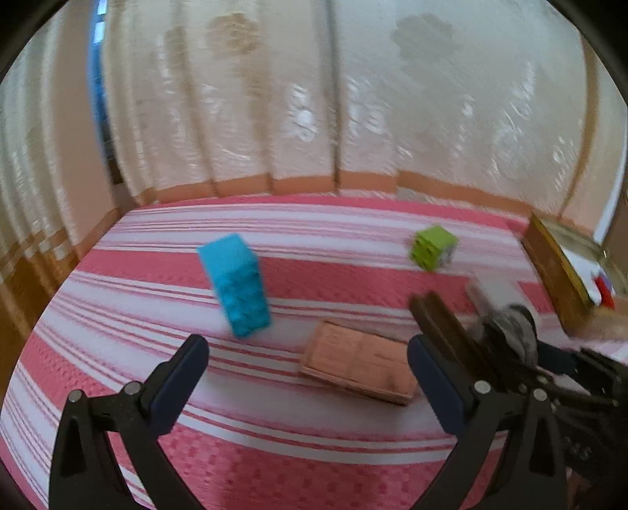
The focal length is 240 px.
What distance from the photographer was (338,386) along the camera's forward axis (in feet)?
0.435

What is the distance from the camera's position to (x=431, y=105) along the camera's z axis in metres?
0.244

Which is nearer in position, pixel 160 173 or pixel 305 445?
pixel 305 445

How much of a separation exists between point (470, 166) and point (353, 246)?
0.245 metres

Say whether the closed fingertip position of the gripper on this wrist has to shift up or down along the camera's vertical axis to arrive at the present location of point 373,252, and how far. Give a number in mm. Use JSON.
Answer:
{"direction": "up", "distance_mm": 52}

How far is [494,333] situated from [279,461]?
0.505 feet

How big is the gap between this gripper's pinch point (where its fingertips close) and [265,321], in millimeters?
51

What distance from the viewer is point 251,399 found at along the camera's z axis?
0.437 ft

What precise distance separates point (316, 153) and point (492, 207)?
1.062 feet

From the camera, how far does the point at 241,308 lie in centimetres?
15.1

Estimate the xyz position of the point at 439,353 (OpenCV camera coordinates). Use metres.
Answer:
(0.055, 0.036, 0.085)

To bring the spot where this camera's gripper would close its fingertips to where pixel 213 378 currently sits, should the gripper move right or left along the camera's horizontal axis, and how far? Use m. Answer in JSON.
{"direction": "left", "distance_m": 0.064}

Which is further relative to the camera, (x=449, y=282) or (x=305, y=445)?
(x=449, y=282)

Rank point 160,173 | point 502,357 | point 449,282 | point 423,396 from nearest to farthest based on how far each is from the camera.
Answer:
point 502,357, point 423,396, point 449,282, point 160,173

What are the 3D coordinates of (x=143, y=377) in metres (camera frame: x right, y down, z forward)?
(-0.124, 0.083, 0.137)

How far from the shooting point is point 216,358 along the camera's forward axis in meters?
0.155

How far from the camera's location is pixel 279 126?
0.278 meters

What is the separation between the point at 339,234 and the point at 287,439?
21.4cm

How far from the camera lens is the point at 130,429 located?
0.042 metres

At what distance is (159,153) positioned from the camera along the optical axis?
0.989ft

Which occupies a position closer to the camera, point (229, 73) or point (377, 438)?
point (377, 438)

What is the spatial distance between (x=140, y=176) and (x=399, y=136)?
0.441 m

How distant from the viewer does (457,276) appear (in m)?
0.212

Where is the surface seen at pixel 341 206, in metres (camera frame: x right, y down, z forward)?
(0.047, -0.085, 0.320)

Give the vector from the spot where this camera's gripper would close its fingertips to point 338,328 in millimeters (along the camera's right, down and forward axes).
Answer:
(21, 5, 22)

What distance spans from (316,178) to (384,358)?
271 millimetres

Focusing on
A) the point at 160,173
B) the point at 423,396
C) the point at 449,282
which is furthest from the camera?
the point at 160,173
